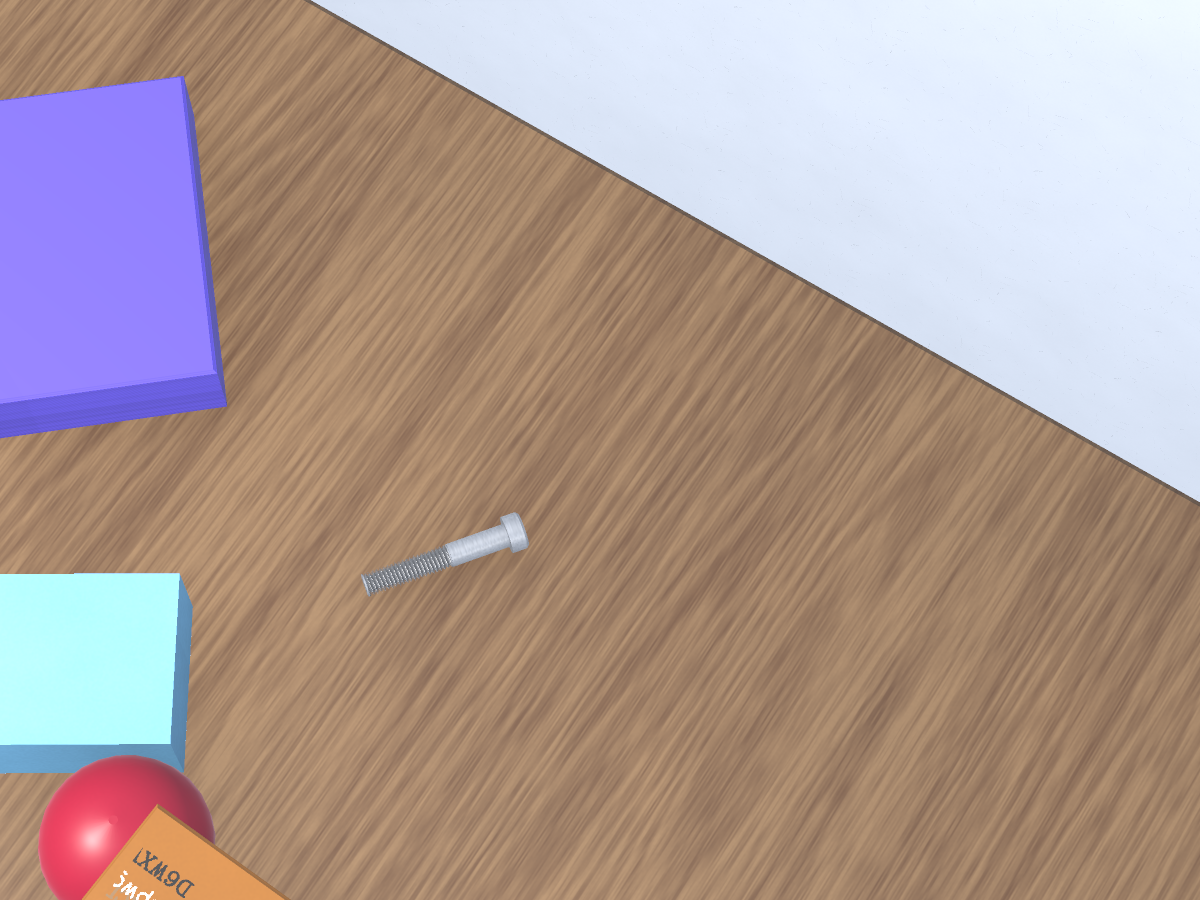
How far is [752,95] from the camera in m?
1.166

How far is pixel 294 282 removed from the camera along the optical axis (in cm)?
71.1

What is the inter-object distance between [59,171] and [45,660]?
130mm

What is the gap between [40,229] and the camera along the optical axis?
2.271 feet

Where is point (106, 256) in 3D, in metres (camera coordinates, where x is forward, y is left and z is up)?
(0.689, 0.122, 0.048)

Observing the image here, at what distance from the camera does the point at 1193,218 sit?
1048 millimetres

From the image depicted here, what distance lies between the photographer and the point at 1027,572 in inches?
26.84

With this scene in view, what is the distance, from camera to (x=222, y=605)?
2.223 ft

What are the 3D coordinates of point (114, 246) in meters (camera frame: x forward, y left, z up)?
(0.690, 0.120, 0.050)

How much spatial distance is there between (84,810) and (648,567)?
15.1 centimetres

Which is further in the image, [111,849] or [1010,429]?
[1010,429]

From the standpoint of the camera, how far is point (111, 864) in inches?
20.66

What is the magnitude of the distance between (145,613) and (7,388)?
69 millimetres

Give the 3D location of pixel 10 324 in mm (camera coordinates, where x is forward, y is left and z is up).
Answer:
(682, 145, 31)

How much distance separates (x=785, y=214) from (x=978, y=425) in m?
0.551

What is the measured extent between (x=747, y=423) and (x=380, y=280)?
10.1 cm

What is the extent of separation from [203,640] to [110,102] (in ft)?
0.462

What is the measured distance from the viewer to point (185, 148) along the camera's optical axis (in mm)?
701

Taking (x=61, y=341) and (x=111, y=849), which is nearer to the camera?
(x=111, y=849)

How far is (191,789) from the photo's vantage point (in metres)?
0.631
